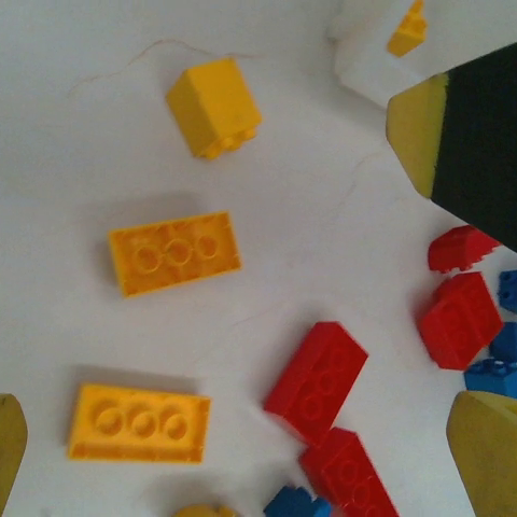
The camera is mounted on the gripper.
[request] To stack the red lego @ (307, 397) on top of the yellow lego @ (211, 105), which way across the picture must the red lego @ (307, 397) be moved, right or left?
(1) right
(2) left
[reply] (2) left
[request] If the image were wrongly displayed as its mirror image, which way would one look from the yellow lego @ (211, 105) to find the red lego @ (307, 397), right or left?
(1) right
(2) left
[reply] (2) left
